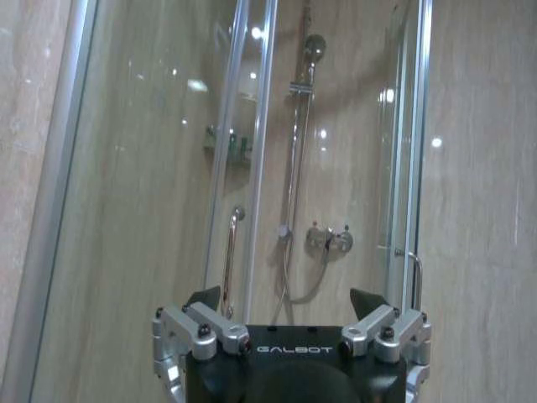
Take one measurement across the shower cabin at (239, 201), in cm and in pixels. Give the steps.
True size ~ 90.3 cm
Edge pixels: (38, 201), (419, 201)
Size in the image = 419 - 38 = 381 px
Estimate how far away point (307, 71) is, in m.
1.239
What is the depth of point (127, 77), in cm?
72.9
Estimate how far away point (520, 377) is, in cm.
97.1
